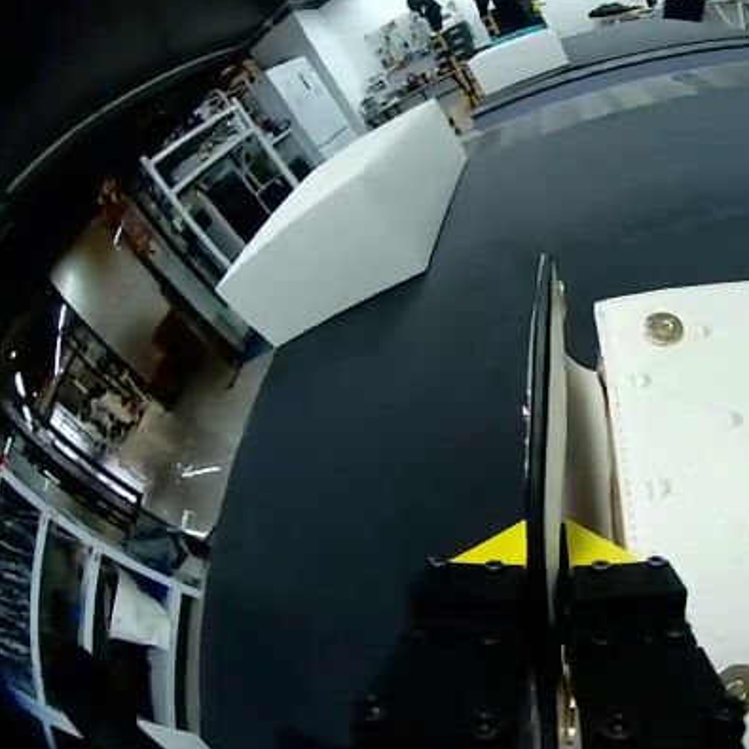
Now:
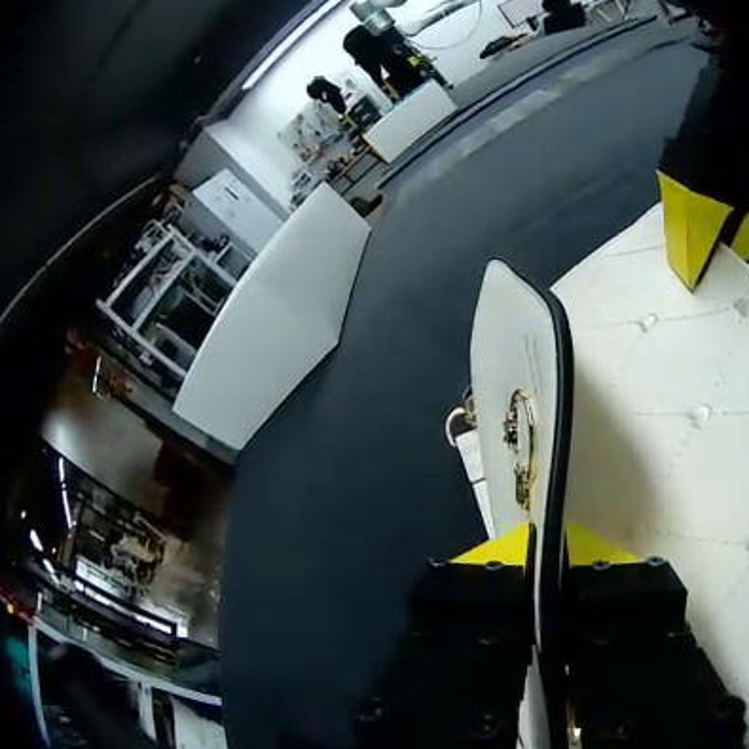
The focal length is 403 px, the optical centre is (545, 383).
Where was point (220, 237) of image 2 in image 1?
[282, 122]
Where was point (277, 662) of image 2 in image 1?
[291, 588]
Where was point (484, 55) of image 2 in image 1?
[593, 15]
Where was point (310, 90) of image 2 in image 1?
[410, 1]
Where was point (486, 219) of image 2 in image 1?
[613, 195]
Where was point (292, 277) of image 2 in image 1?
[390, 188]
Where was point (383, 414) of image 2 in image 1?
[480, 362]
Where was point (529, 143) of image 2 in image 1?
[660, 131]
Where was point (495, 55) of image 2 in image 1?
[605, 19]
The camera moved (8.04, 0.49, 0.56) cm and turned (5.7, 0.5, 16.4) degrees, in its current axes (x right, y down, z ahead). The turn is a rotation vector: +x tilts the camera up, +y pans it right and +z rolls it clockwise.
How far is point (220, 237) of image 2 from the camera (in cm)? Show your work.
Same point in image 1: (282, 122)
Lens distortion: too large to triangulate
Estimated depth ≈ 302.3 cm
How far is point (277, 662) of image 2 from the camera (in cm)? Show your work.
Same point in image 1: (291, 588)
Lens distortion: too large to triangulate
Estimated depth ≈ 22.8 cm
